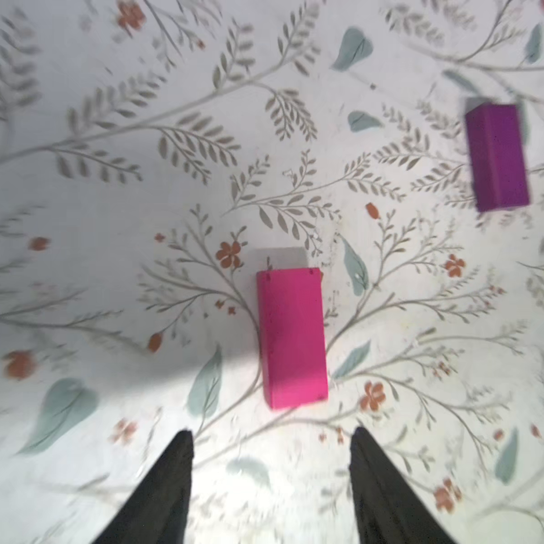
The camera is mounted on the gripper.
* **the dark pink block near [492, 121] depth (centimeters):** 17.8
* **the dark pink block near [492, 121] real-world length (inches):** 2.3
